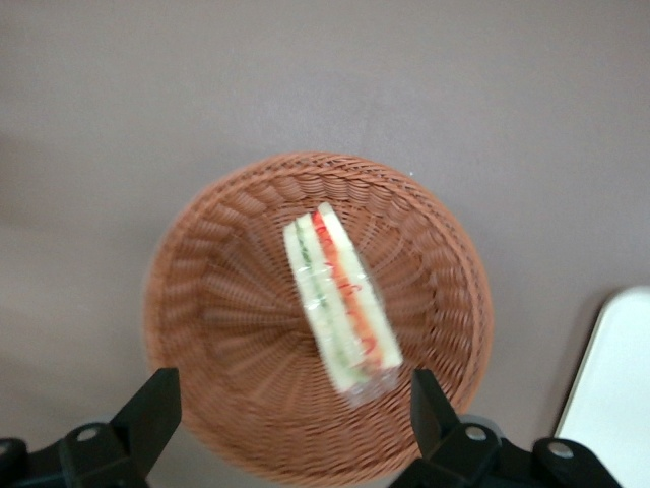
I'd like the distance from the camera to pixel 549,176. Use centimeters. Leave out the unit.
35.9

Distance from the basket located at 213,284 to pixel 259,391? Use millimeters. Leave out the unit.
114

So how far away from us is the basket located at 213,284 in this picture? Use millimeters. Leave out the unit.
370

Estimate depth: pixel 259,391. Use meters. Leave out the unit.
0.383

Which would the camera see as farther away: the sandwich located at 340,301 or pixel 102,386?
pixel 102,386

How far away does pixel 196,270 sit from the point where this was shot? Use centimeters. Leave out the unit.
35.5

